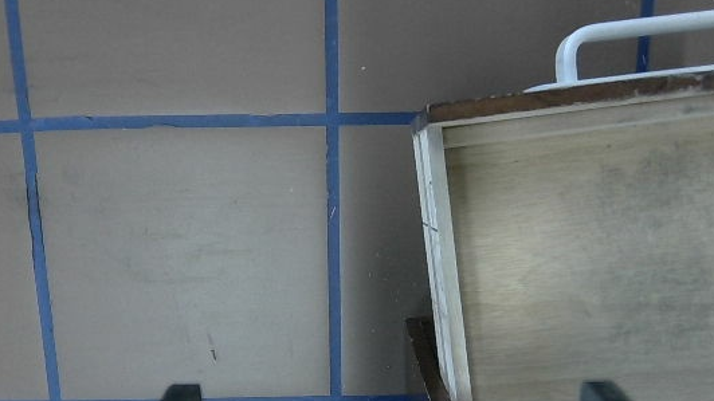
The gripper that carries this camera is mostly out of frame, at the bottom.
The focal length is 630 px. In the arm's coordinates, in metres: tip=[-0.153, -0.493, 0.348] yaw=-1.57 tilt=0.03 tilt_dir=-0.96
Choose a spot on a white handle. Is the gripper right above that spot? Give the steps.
White handle: pixel (691, 22)
Spot straight below the gripper: (359, 201)
Gap right in the picture: about 0.179 m
Gap up in the picture: about 0.116 m
Picture right, in the arm's axes = (cos(yaw), sin(yaw)) = (cos(-1.57), sin(-1.57)) = (0.001, -1.000)
Picture up, in the arm's axes = (-sin(yaw), cos(yaw)) = (1.000, 0.001)
Move = gap right * picture right + gap up * picture up = 0.179 * (0.001, -1.000) + 0.116 * (1.000, 0.001) = (0.116, -0.179) m
New position = tip + move = (-0.153, -0.493) + (0.116, -0.179) = (-0.037, -0.672) m
Length of the move = sqrt(0.116^2 + (-0.179)^2) = 0.213 m
Lined up (within 0.02 m)? 0.213 >= 0.02, so no
